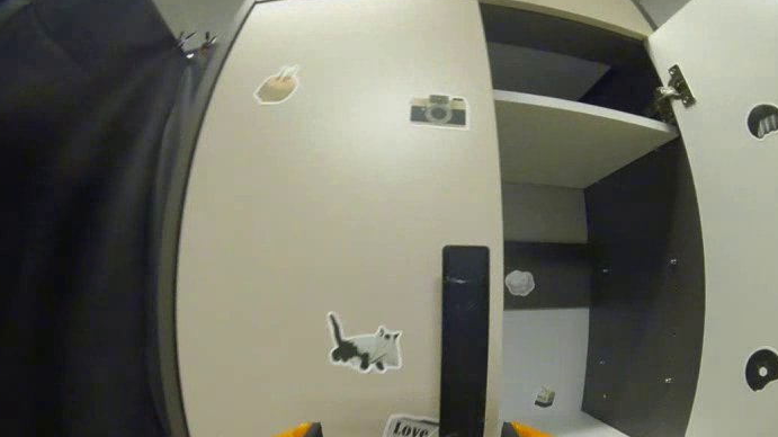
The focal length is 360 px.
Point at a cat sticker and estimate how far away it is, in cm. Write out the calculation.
Pixel: (366, 351)
Edge pixels: (332, 338), (400, 356)
Size in pixels = sqrt((400 - 332)^2 + (356 - 338)^2) = 70 px
Real size: about 4.9 cm
Depth = focal length * real size / size in pixels = 360 * 4.9 / 70 = 25.2 cm
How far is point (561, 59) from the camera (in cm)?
39.9
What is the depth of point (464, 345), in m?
0.218
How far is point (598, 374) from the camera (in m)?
0.519
